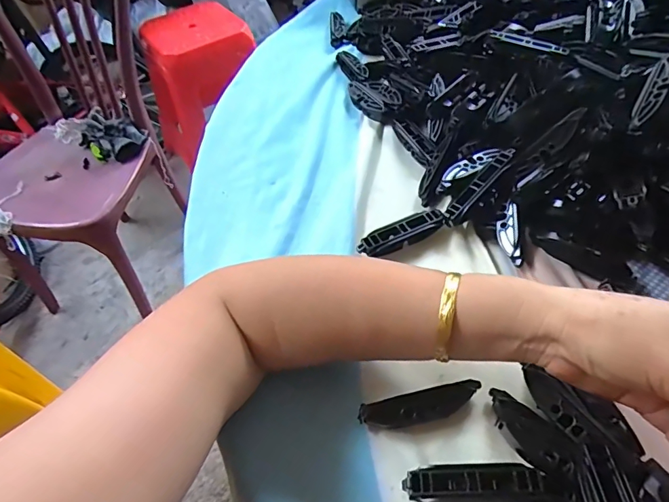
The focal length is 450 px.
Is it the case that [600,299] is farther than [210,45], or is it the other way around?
[210,45]

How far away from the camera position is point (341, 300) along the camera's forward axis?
273 mm

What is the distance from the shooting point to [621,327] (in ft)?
0.70

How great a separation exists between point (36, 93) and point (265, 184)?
1.01 m

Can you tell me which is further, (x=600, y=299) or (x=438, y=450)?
(x=438, y=450)

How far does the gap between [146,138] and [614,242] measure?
112.1 centimetres

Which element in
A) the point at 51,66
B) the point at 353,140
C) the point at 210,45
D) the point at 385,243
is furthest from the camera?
the point at 51,66

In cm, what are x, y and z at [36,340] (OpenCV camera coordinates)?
(-97.0, 29.3, 146.4)

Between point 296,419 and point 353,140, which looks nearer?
point 296,419

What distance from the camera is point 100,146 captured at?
45.52 inches

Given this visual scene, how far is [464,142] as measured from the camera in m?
0.42

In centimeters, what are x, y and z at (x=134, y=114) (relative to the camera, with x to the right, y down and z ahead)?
(-50.2, -34.2, 112.4)

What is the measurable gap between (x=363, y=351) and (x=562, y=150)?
0.25 meters

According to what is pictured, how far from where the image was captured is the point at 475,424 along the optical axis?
0.965 feet

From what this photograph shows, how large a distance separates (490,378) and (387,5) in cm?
51.8

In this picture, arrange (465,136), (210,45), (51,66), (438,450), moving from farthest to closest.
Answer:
(51,66)
(210,45)
(465,136)
(438,450)

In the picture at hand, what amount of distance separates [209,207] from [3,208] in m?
0.94

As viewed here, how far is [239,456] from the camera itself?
0.29 meters

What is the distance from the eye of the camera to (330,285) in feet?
0.92

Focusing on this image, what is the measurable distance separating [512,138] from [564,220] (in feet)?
0.29

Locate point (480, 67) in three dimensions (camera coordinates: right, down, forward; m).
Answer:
(0.152, -0.191, 0.468)

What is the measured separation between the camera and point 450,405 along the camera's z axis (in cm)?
29.0

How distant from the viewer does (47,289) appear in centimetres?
148.7
